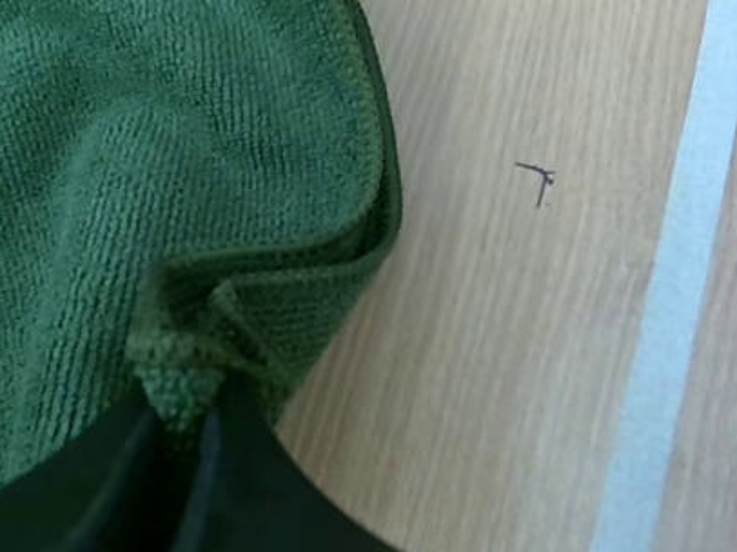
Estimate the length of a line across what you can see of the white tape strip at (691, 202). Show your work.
True size ~ 1.2 cm
Edges: (668, 197), (719, 208)
Size in pixels = sqrt((719 - 668)**2 + (208 - 197)**2) = 52 px
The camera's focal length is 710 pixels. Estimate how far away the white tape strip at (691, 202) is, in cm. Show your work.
Depth = focal length * true size / size in pixels = 710 * 1.2 / 52 = 16.4 cm
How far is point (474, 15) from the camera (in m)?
0.188
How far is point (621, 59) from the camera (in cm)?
17.9
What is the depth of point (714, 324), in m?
0.162
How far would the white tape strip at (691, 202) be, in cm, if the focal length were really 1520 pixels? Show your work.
Depth = focal length * true size / size in pixels = 1520 * 1.2 / 52 = 35.1 cm
